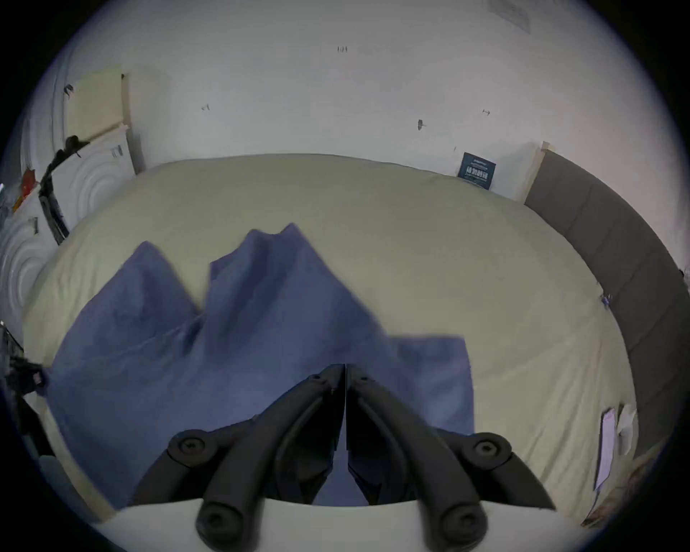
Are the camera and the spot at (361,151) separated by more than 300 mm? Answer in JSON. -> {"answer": true}
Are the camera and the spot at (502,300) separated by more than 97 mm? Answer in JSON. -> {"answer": true}
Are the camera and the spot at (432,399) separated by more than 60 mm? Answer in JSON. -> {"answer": true}
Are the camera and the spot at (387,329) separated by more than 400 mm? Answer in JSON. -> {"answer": false}
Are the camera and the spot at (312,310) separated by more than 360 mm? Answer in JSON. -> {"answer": false}
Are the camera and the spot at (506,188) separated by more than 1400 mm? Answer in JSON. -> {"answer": false}
